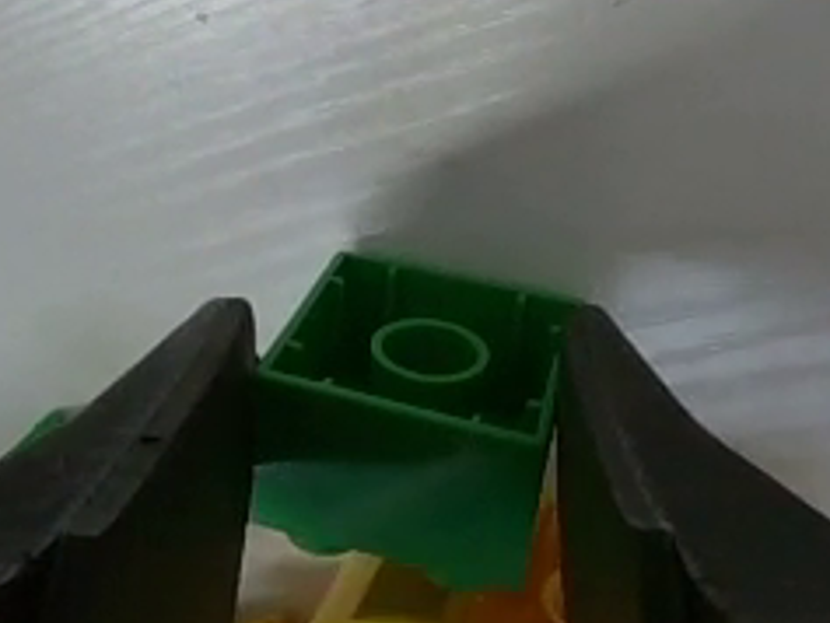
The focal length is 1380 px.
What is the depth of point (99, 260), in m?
0.18
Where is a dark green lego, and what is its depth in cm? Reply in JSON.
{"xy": [407, 390], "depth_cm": 14.5}
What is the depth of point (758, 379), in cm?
16.3
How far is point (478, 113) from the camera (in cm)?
16.1
